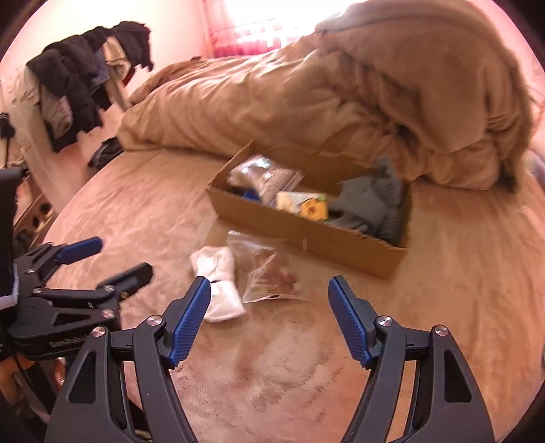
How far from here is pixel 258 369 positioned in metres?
0.170

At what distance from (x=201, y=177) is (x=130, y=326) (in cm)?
30.4

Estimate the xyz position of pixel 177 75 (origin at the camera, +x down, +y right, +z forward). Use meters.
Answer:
(-0.560, -0.347, 0.594)

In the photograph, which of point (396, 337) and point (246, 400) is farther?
point (246, 400)

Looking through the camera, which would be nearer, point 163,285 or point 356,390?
point 356,390

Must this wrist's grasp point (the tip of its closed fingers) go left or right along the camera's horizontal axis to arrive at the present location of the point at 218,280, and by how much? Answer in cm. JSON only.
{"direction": "left", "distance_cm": 5.3}

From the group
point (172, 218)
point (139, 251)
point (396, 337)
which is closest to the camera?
point (396, 337)

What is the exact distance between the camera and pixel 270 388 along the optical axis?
0.156m

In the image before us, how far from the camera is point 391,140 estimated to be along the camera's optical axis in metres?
0.314

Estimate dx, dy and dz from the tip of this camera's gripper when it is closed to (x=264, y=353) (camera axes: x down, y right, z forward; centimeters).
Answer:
(9.2, -0.5, 5.1)

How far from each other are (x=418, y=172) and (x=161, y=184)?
513 millimetres

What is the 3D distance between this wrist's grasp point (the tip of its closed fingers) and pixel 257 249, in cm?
8.0

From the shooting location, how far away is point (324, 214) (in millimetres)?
255

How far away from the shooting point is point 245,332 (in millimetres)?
197

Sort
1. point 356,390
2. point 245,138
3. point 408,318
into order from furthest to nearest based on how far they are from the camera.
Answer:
point 245,138 > point 408,318 > point 356,390

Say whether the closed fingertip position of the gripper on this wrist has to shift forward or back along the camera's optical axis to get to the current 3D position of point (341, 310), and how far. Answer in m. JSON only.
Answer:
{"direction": "back", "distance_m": 0.037}

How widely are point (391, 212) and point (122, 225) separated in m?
0.437

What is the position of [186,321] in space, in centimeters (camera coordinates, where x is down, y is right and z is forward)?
(4.2, -3.5, 7.8)

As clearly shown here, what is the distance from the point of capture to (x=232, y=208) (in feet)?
0.877

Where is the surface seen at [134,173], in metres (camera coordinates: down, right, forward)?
(-0.136, -0.363, 0.473)

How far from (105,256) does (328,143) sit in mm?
433

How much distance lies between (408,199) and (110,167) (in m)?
0.797

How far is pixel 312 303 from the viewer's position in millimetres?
212

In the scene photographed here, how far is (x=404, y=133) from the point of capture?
30.6 cm

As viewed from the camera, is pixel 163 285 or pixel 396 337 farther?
pixel 163 285

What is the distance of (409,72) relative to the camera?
0.171 meters

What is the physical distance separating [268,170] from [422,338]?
27.1 centimetres
